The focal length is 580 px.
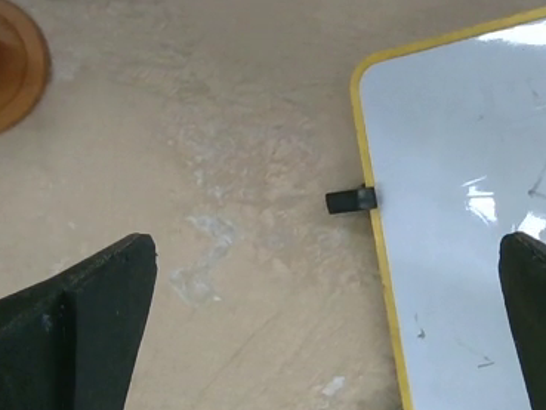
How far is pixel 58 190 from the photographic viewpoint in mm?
374

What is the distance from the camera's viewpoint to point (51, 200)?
37.4 centimetres

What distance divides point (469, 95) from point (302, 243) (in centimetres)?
13.9

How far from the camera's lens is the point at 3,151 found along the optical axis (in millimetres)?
374

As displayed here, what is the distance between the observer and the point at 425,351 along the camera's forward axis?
339 mm

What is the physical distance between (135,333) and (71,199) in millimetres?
254

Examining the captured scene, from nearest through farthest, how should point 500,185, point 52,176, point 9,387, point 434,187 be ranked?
point 9,387
point 500,185
point 434,187
point 52,176

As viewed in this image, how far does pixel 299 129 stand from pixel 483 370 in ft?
0.603

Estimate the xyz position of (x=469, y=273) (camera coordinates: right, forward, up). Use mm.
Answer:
(111, 321, -39)

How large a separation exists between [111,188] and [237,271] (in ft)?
0.309

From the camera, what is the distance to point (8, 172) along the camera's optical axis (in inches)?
14.72

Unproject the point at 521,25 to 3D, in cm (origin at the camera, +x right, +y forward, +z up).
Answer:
(13.2, 29.4, 9.5)

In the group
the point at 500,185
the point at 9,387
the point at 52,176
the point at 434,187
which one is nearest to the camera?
the point at 9,387

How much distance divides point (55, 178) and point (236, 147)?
0.113m

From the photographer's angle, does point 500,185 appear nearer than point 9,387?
No

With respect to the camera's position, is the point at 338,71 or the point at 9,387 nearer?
the point at 9,387

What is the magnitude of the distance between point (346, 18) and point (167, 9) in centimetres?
11.6

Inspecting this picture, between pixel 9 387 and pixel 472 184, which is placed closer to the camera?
pixel 9 387

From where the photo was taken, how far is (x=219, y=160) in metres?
0.376

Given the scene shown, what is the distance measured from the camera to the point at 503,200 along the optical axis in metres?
0.307

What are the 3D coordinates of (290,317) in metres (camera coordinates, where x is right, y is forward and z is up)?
(0.012, 0.375, -0.072)

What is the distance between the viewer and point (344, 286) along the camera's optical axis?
14.79 inches

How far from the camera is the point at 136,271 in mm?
140
